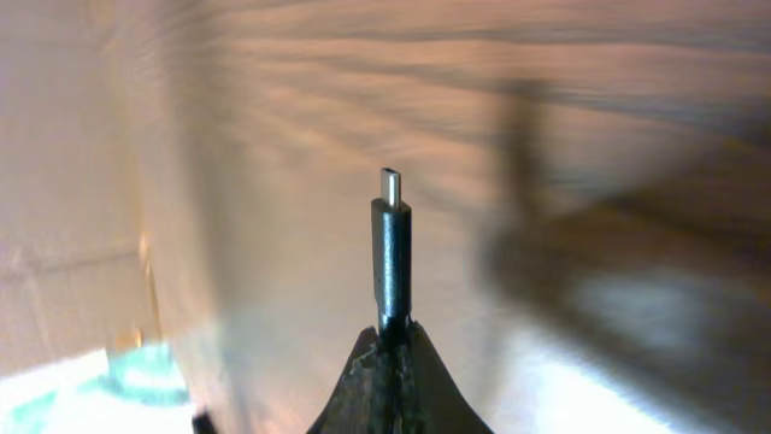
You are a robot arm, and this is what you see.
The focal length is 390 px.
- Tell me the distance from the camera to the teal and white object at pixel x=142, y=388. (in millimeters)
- 849 millimeters
